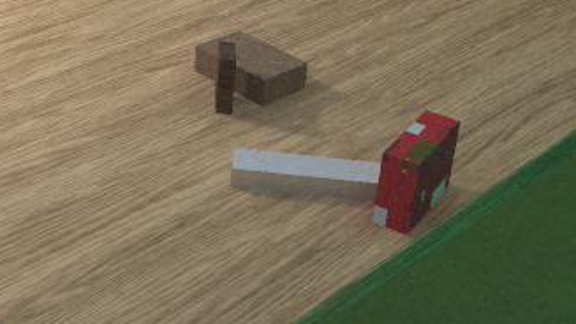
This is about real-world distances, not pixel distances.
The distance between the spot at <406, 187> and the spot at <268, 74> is 22.8 cm.
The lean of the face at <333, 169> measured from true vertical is 89 degrees.
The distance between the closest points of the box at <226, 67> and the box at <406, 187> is 18.2 cm.
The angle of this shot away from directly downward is 59 degrees.
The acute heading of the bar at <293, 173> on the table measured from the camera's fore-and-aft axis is 89 degrees.
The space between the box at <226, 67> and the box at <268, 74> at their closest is 0.7 cm.
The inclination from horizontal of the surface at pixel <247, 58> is 1 degree.
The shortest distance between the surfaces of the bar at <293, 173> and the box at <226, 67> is 8.9 cm.
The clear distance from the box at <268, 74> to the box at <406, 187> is 16.8 cm.
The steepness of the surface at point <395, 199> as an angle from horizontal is 90 degrees.
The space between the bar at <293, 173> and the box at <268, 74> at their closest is 11.0 cm.
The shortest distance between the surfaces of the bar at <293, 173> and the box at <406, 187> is 0.5 cm.
